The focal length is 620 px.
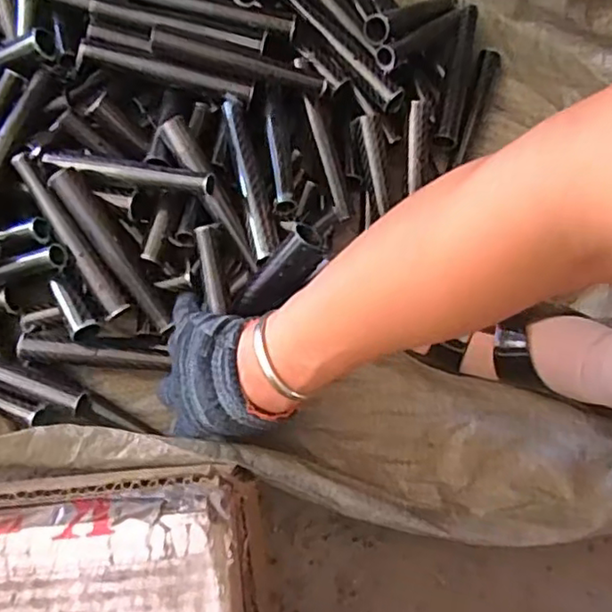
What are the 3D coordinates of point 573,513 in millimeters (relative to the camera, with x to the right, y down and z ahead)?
(217, 169, 523)

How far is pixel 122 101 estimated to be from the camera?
21.79 inches

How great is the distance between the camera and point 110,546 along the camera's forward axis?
9.44 inches

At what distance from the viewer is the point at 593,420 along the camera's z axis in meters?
0.554

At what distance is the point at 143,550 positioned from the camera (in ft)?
0.786

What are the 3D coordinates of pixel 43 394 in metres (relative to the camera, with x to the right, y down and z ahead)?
(-0.210, 0.071, 0.493)

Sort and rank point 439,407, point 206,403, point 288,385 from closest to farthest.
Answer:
point 288,385
point 206,403
point 439,407

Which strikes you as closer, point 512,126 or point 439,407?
point 439,407

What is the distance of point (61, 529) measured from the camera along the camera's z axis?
0.789 feet

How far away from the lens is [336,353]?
349 millimetres

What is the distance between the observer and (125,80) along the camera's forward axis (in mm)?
537

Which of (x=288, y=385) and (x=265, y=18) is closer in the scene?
(x=288, y=385)

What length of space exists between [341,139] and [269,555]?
0.369m

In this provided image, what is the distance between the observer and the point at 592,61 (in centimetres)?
64.1

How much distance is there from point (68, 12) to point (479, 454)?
522 millimetres

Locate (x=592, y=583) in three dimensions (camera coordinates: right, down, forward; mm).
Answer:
(238, 231, 536)

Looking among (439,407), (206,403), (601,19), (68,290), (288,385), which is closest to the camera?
(288,385)

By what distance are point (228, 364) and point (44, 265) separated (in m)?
0.186

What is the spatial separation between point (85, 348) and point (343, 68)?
0.337 m

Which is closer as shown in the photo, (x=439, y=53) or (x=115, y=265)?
(x=115, y=265)

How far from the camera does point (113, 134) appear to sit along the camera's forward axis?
20.47 inches

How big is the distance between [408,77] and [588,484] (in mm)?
410

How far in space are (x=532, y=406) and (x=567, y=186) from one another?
0.360 metres
